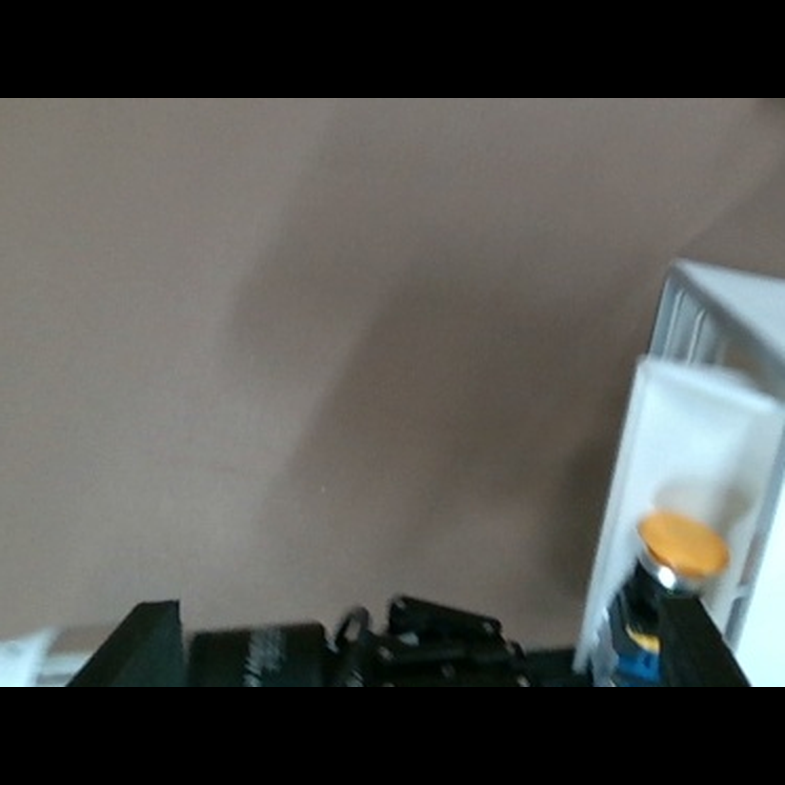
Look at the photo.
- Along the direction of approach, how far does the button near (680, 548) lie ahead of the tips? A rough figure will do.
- The button near (680, 548): 17 centimeters.
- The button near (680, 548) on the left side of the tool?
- No.
